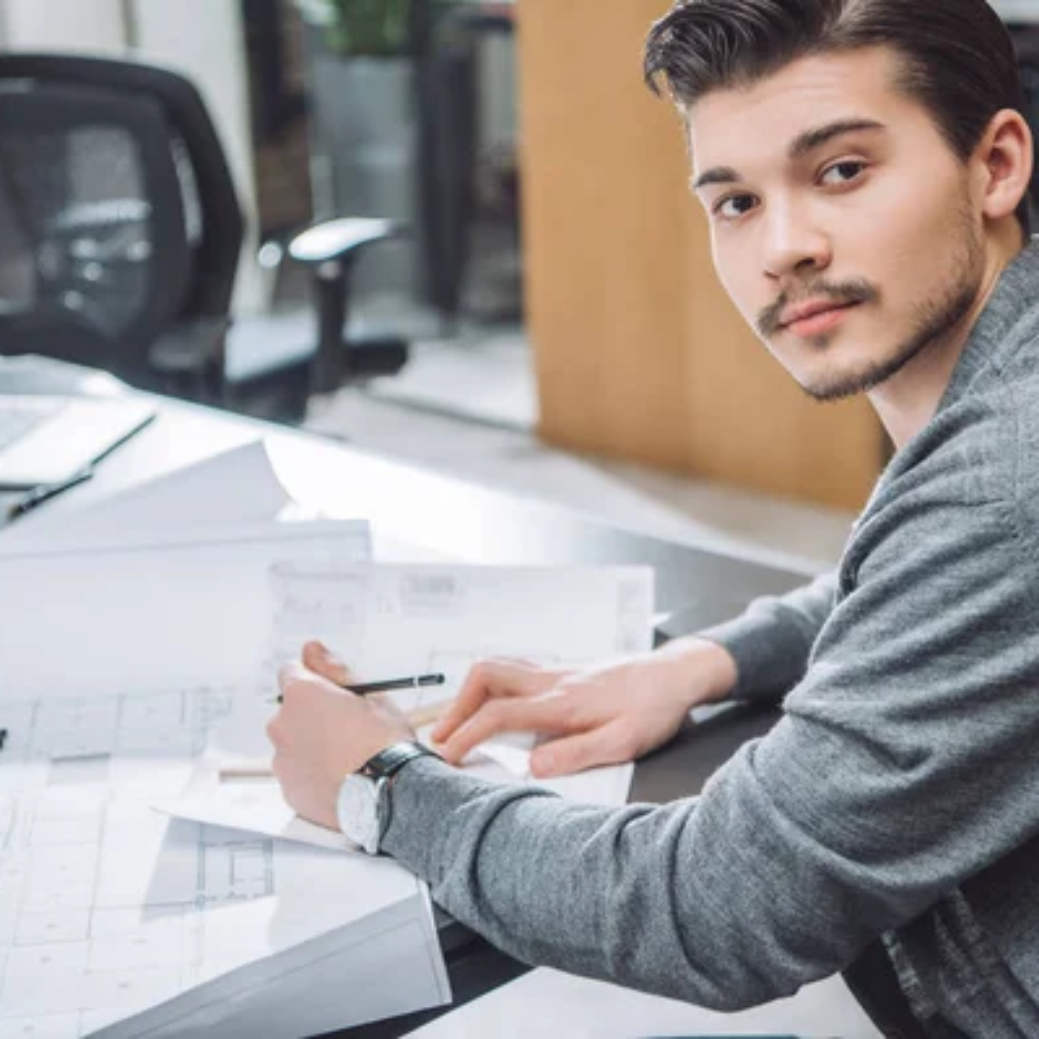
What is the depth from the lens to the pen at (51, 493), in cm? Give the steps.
Edges: (8, 514), (93, 468)
True size across the line of sight ~ 9.1 cm
Apparent size = sqrt((93 - 8)**2 + (514 - 468)**2) = 97 px
Focal length ~ 1690 px
Depth = focal length * true size / apparent size = 1690 * 9.1 / 97 = 158.5 cm
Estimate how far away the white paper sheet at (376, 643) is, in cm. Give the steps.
Edges: (158, 803), (622, 800)
True size across the line of sight ~ 33.6 cm
Apparent size = sqrt((622 - 158)**2 + (803 - 800)**2) = 464 px
Depth = focal length * true size / apparent size = 1690 * 33.6 / 464 = 122.4 cm
